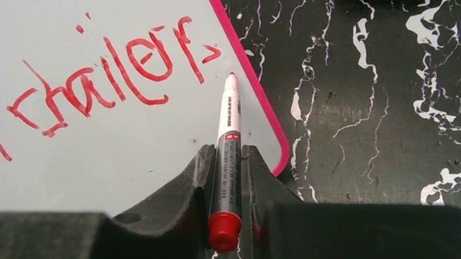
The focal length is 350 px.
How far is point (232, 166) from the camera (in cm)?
12.8
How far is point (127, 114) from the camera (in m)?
0.227
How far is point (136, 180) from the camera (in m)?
0.248
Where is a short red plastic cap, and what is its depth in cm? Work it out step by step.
Location: (223, 221)
Opposite edges: (224, 212), (224, 252)
Size in the image = 252 − 212 = 40 px
Physical size ≈ 1.1 cm
Distance from the camera = focal length × physical size / size in the image = 350 × 1.1 / 40 = 9.6 cm
